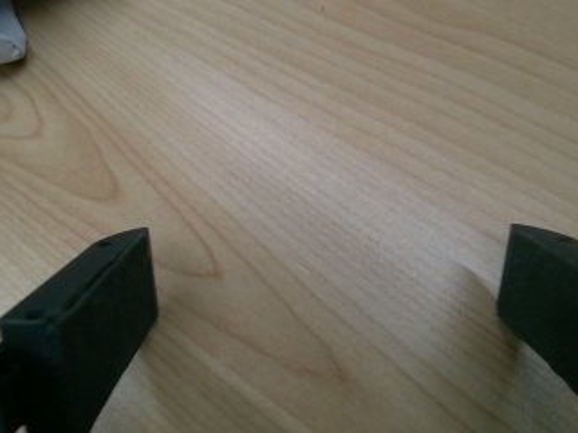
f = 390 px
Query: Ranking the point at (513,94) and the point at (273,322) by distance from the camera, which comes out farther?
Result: The point at (513,94)
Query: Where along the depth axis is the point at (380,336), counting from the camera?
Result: Around 0.095m
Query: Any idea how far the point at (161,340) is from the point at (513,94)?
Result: Around 0.130m
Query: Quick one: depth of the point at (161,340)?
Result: Around 0.096m
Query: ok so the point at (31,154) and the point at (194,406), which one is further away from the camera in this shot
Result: The point at (31,154)
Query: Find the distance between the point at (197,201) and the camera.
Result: Around 0.112m
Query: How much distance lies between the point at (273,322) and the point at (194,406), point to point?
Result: Around 0.026m
